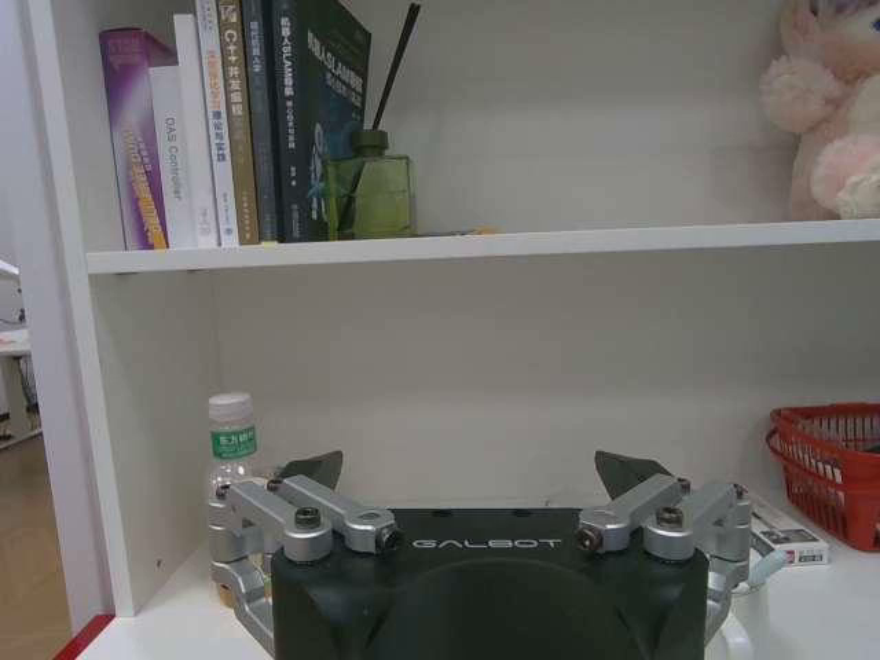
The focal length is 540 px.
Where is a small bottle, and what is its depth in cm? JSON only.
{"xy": [367, 186], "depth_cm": 56.7}
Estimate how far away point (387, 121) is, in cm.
67.5
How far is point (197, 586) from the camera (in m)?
0.563
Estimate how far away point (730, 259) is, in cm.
68.9
